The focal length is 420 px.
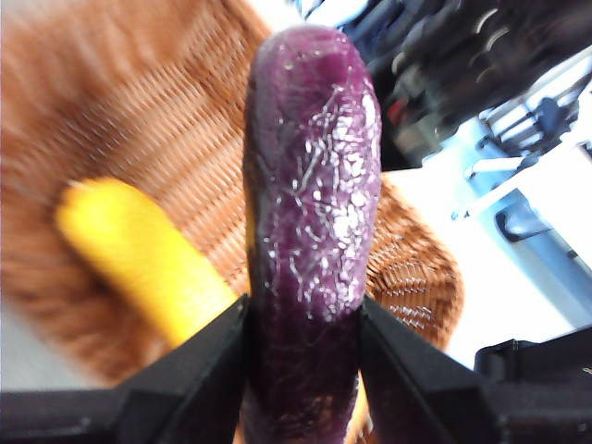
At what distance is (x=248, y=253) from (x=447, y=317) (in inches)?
8.93

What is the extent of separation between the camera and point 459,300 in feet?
1.001

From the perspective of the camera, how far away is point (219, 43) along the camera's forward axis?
0.957ft

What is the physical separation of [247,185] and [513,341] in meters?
0.435

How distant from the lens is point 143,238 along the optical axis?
0.792ft

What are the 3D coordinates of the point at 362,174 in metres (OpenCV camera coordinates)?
(0.015, -0.012, 0.103)

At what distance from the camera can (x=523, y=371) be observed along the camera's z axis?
41.7 cm

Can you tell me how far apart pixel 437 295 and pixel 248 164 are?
25.3 cm

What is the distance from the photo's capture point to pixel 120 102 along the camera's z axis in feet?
0.867

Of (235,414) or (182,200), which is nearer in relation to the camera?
(235,414)

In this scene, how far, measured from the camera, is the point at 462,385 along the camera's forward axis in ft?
0.252

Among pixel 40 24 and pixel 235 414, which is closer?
pixel 235 414

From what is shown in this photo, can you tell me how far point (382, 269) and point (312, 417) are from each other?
0.231m

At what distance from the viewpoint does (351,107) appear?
0.318 ft

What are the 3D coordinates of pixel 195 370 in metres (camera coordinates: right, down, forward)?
(-0.022, 0.030, 0.086)

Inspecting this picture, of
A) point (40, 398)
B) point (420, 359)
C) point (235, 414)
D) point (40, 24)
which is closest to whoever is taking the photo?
point (40, 398)

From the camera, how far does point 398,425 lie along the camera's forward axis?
9.2 cm
